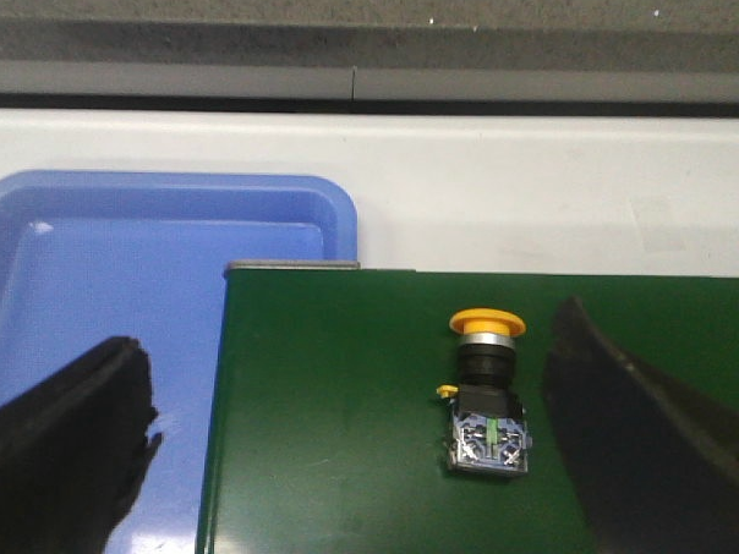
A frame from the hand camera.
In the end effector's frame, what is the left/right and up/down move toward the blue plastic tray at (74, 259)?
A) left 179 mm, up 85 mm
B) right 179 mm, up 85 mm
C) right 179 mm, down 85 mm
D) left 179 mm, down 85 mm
D)
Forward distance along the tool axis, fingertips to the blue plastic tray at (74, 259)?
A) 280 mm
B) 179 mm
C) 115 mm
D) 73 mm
A)
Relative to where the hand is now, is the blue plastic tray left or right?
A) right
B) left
B)
